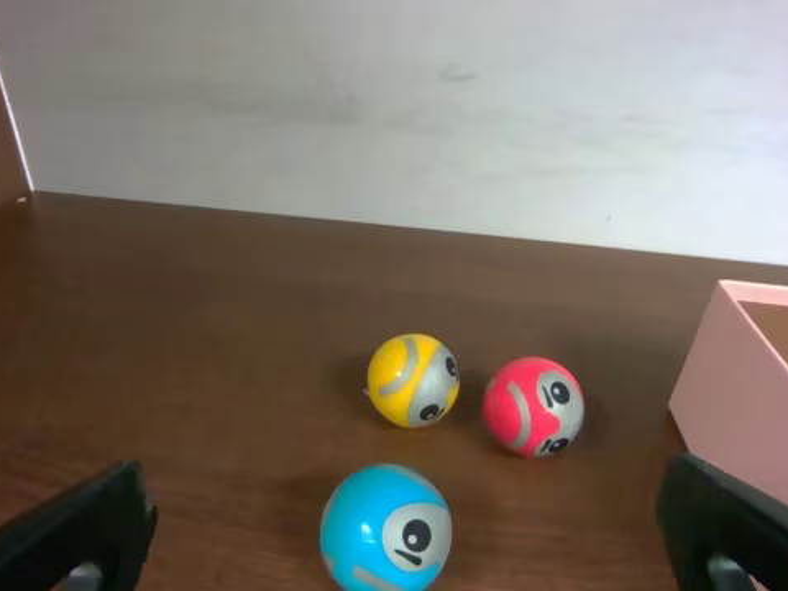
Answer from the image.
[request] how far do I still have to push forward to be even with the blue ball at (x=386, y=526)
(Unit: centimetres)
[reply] I'd say 8.5 centimetres.
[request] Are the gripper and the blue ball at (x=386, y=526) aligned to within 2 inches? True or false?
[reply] false
